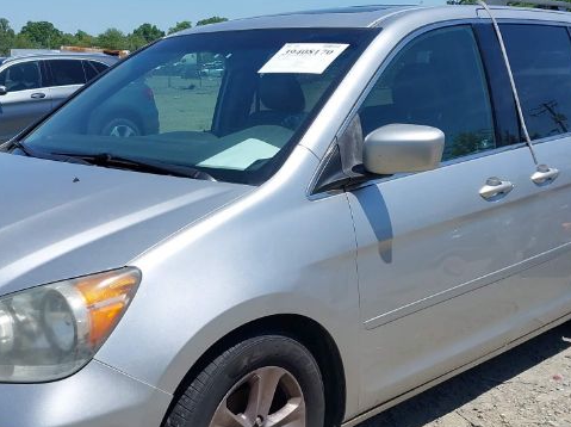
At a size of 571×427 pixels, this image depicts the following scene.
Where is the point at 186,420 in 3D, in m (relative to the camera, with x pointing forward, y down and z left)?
(2.52, 0.64, 0.31)

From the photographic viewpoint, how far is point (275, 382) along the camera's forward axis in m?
2.86

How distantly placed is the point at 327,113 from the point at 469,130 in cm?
90

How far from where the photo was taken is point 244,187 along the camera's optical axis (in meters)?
2.94

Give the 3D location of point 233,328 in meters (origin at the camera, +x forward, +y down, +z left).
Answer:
(2.63, 0.37, 0.17)

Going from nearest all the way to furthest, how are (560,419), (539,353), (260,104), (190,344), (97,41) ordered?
(190,344) < (260,104) < (560,419) < (539,353) < (97,41)

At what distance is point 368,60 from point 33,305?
1699 mm

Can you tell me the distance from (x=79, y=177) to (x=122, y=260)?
80 cm

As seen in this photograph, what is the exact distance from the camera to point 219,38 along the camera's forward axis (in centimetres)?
403

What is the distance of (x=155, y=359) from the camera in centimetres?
242

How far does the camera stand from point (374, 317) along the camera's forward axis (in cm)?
318

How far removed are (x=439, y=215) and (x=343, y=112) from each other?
615mm

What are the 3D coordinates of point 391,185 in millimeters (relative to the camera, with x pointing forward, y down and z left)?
(3290, -109, -417)

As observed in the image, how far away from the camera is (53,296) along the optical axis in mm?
2422

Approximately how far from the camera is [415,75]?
11.9 feet

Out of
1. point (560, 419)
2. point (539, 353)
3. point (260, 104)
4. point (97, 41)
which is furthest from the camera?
point (97, 41)

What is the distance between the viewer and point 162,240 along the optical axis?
2618 mm

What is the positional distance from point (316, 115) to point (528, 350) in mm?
2666

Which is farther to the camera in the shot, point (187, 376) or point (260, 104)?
point (260, 104)

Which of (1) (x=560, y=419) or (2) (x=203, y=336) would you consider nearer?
(2) (x=203, y=336)

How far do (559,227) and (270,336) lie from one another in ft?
6.72

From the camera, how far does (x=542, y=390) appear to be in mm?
4461

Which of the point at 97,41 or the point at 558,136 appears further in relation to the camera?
the point at 97,41
